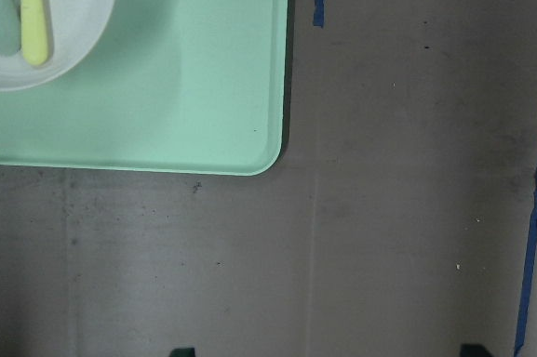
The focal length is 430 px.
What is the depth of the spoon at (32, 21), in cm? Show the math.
Real size ≈ 2.3 cm
Edge pixels: (20, 22), (45, 21)
Size in the image = √((45 - 20)² + (22 - 21)²) = 25 px
Distance from the camera = focal length × real size / size in the image = 430 × 2.3 / 25 = 39.6 cm
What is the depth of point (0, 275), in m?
0.442
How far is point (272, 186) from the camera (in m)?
0.440
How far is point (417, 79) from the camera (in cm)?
42.9
